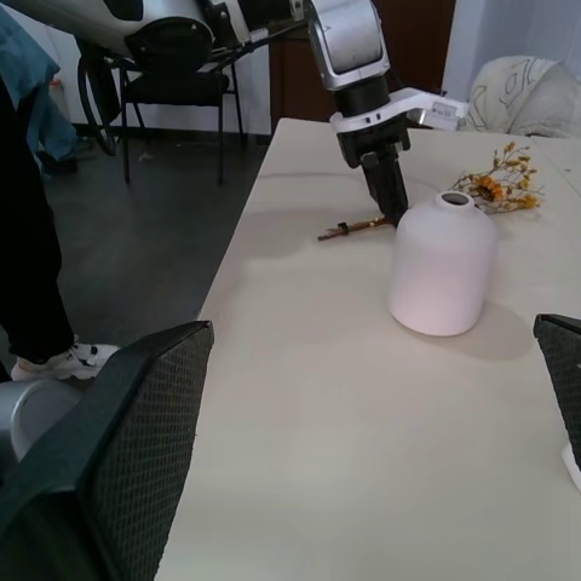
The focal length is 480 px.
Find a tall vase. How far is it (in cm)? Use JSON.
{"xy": [446, 239], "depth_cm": 31.0}
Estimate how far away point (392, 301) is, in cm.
35.0
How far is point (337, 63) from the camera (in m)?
0.360
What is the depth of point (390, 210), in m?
0.437
